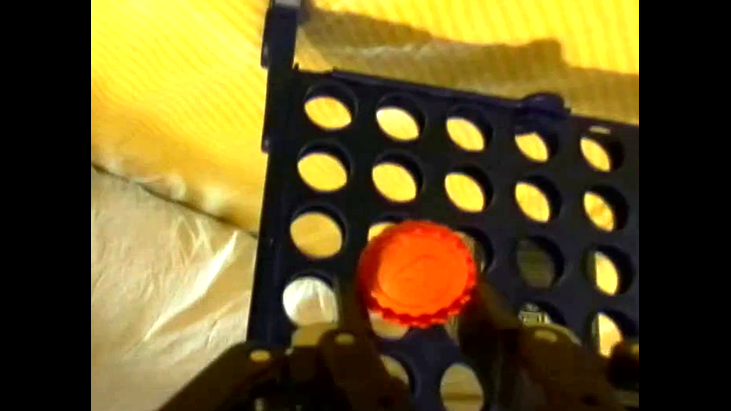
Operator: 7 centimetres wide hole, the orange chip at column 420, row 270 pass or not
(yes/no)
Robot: yes
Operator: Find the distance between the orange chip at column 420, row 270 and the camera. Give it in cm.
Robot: 15.1 centimetres
